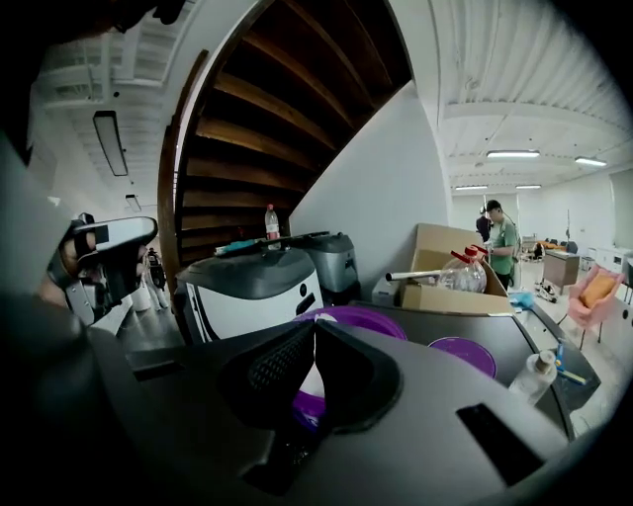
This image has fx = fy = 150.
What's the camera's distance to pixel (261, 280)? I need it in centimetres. From the lens, pixel (261, 280) is about 43.8 centimetres away.
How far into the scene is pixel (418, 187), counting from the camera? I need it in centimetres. Relative to the camera, pixel (418, 187) sits at a depth of 107.0 centimetres.
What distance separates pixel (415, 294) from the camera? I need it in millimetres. The distance between the lens and pixel (415, 294) is 586 millimetres.
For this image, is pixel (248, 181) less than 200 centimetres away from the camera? yes
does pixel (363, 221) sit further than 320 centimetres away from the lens no
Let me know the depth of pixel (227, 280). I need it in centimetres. The distance from the camera to pixel (227, 280) is 41.6 centimetres.
